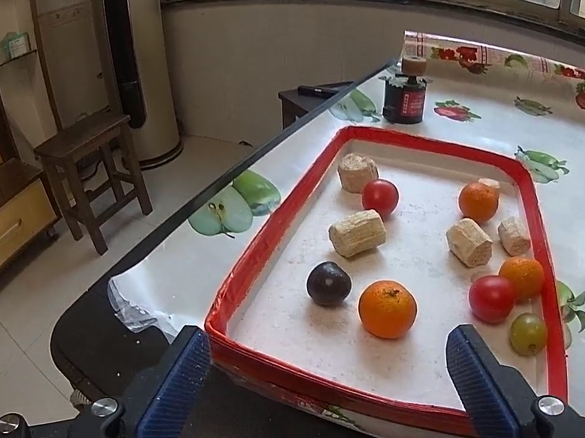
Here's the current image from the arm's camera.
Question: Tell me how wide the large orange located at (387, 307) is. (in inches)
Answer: 1.4

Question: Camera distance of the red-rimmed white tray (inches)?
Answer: 8.7

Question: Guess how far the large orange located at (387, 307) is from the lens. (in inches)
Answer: 8.2

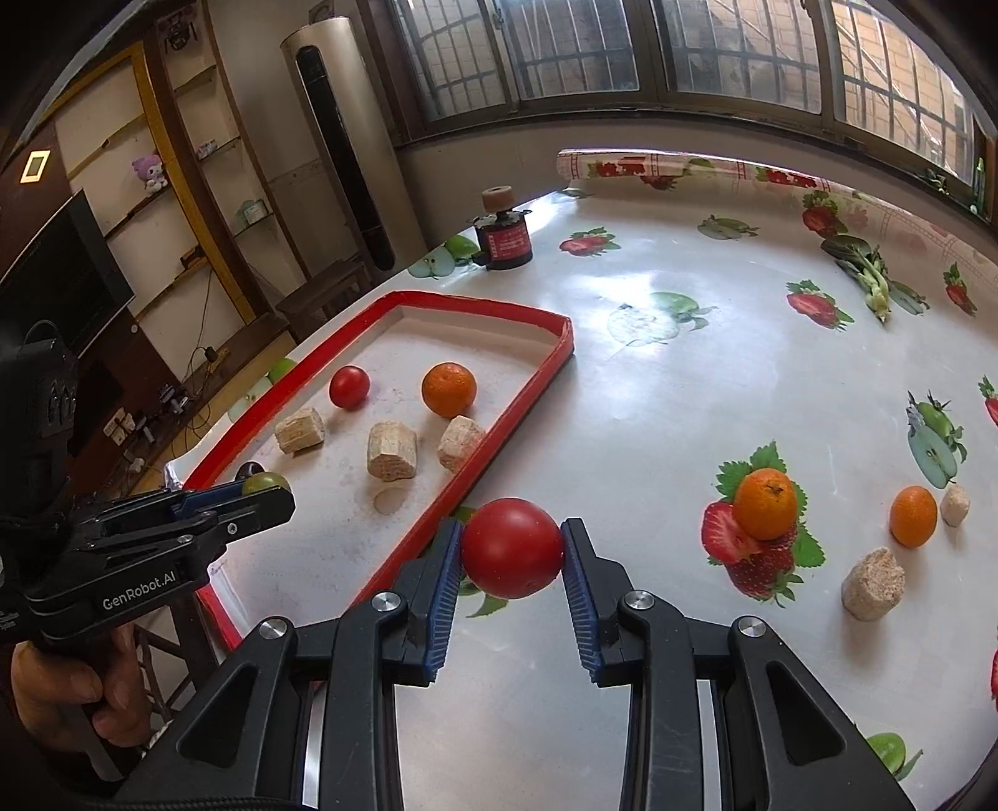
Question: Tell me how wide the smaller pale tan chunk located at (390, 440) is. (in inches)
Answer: 1.2

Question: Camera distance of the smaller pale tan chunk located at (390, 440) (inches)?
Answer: 8.8

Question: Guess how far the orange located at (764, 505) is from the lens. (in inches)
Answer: 5.9

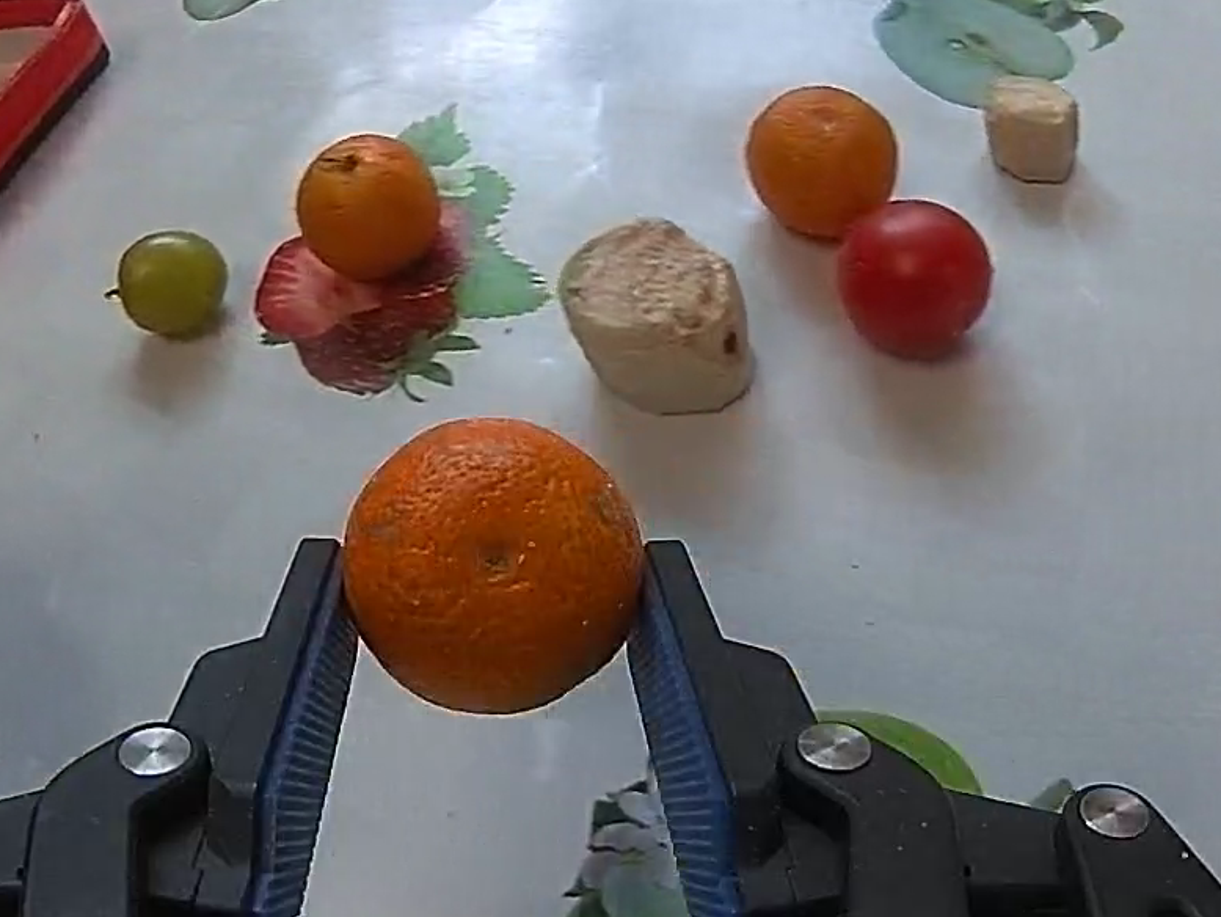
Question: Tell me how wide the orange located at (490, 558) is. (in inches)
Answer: 1.3

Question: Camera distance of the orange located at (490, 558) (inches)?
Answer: 4.0

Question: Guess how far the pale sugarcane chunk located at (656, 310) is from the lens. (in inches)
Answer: 7.1

